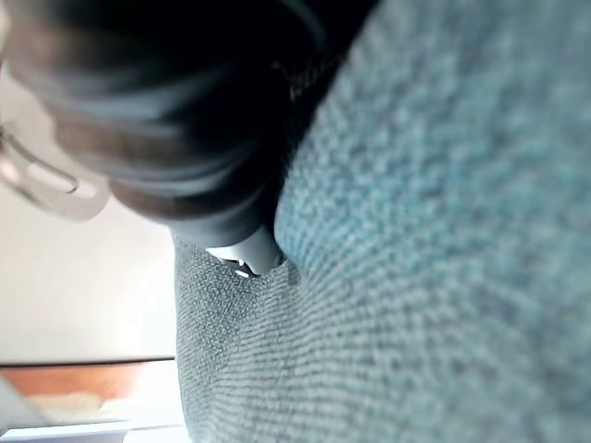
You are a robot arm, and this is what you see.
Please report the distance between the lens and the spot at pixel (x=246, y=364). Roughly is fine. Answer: 0.10 meters or so.
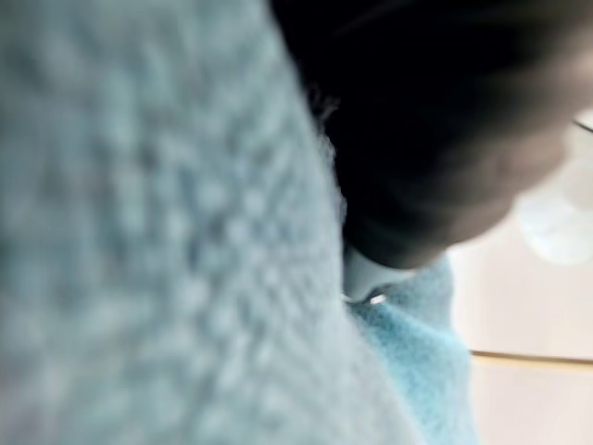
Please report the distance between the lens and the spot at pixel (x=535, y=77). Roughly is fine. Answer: 0.04 meters or so.
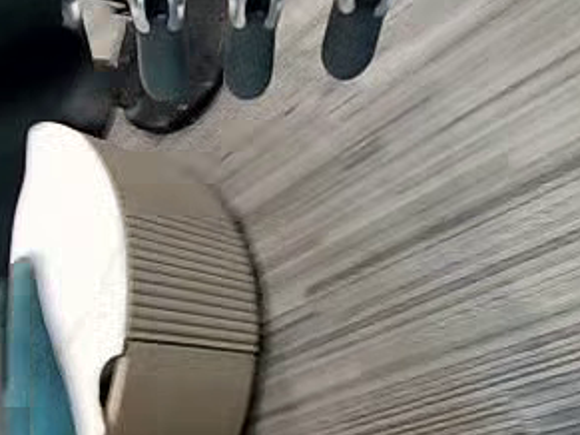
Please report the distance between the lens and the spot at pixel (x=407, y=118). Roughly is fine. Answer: 0.80 meters or so.
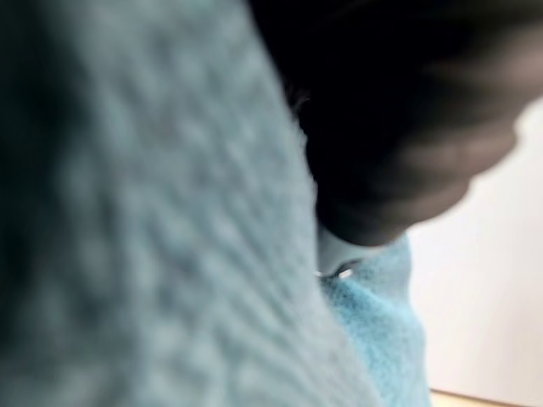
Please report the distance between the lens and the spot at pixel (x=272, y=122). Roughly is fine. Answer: 0.06 meters or so.
